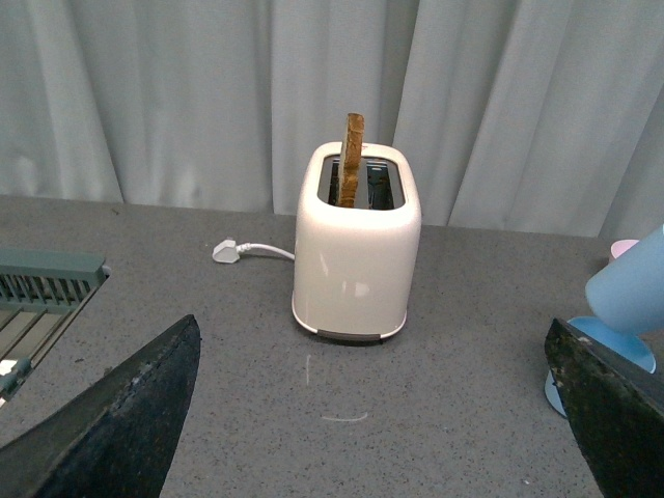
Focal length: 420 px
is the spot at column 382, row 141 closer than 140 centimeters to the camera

Yes

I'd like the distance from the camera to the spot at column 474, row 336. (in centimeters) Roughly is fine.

50 centimeters

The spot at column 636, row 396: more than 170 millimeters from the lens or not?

No

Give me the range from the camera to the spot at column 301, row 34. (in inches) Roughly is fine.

23 inches

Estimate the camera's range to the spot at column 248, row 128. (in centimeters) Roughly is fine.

66 centimeters

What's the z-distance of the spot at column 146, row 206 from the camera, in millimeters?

742 millimeters

